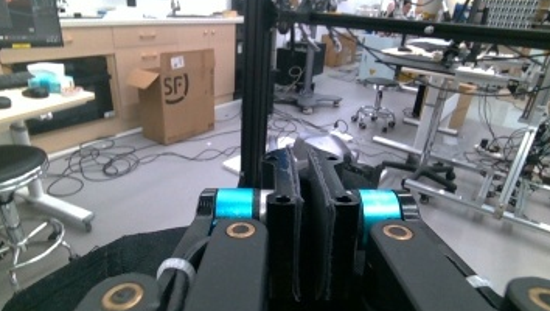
Of point (502, 241) and point (135, 128), the one nearer the lens is point (502, 241).
The distance separating point (502, 241) and point (81, 10) is roughly 2.99 m.
Along the camera's viewing axis, point (519, 81) is 1.43 m out.
In this photo, of point (81, 10) and point (396, 139), the more distant one is point (396, 139).
